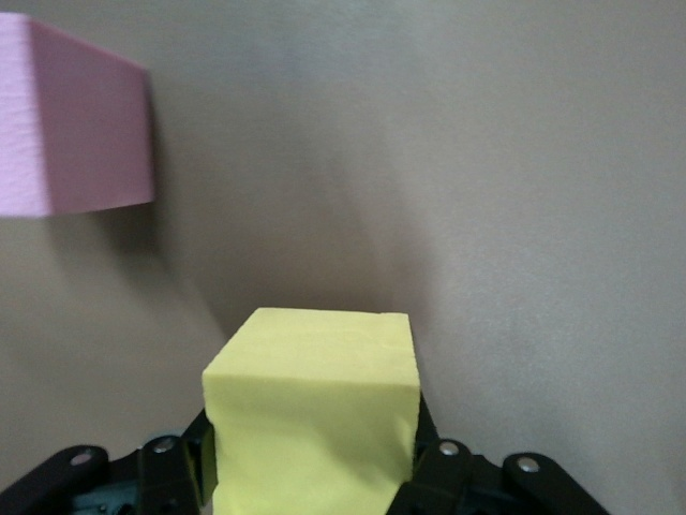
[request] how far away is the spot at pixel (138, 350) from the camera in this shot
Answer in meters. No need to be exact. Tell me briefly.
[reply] The z-distance from the camera to the spot at pixel (138, 350) is 0.21 meters.
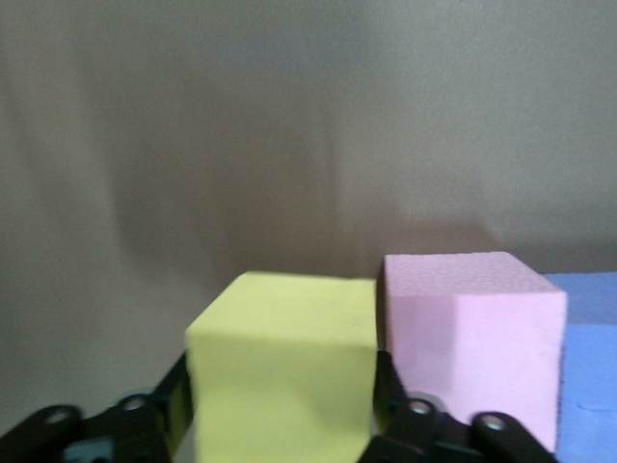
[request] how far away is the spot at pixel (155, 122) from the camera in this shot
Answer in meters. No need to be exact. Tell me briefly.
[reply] The z-distance from the camera to the spot at pixel (155, 122) is 0.20 meters.
